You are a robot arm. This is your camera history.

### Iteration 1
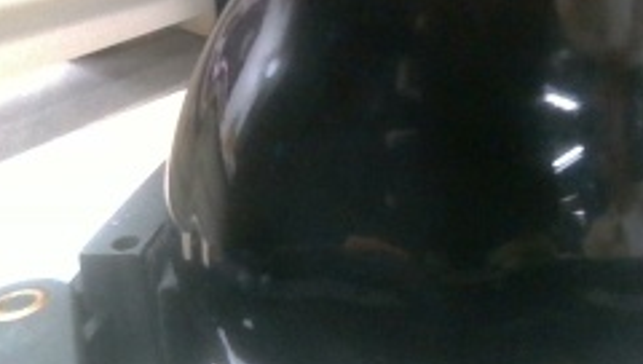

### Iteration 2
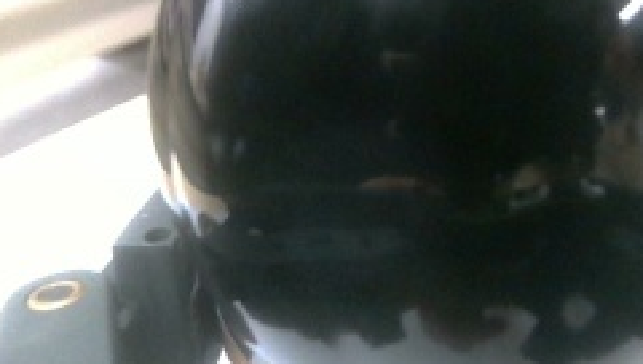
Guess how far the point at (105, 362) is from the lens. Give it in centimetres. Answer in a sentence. Along the camera's viewing axis, the point at (105, 362) is 6.5 centimeters out.
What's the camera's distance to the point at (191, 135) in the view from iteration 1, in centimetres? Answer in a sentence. The photo places the point at (191, 135) in the view from iteration 1 at a depth of 7.4 centimeters.
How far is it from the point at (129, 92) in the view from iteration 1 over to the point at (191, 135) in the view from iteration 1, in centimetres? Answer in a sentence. As the crow flies, the point at (129, 92) in the view from iteration 1 to the point at (191, 135) in the view from iteration 1 is 177.2 centimeters.
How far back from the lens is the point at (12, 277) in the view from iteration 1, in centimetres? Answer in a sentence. The camera is separated from the point at (12, 277) in the view from iteration 1 by 27.8 centimeters.
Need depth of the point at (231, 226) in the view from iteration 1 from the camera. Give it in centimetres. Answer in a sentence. The range from the camera to the point at (231, 226) in the view from iteration 1 is 6.9 centimeters.
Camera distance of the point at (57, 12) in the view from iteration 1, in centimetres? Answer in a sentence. The estimated depth of the point at (57, 12) in the view from iteration 1 from the camera is 142.2 centimeters.
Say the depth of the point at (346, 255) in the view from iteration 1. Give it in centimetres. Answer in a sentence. The distance from the camera to the point at (346, 255) in the view from iteration 1 is 6.3 centimeters.
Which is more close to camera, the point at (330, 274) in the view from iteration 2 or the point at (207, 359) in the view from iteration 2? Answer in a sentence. Between the point at (207, 359) in the view from iteration 2 and the point at (330, 274) in the view from iteration 2, the nearer to the camera turns out to be the point at (330, 274) in the view from iteration 2.
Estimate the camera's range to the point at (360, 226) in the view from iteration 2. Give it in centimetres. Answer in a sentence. The z-distance from the camera to the point at (360, 226) in the view from iteration 2 is 6.2 centimeters.
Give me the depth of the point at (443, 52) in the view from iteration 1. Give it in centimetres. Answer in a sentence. The distance between the lens and the point at (443, 52) in the view from iteration 1 is 5.5 centimeters.
